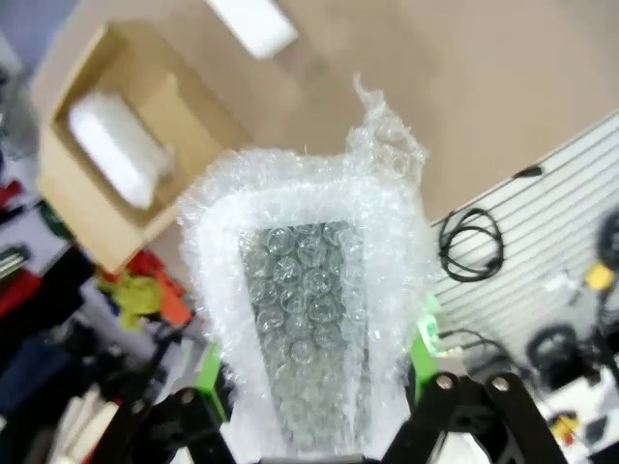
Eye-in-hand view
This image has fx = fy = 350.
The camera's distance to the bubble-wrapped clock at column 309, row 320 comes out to 11.3 cm.
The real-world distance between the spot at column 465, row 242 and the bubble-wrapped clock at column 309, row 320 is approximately 58.5 cm.
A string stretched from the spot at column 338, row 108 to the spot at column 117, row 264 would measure 44.2 cm.
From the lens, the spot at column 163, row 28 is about 38.0 cm away.
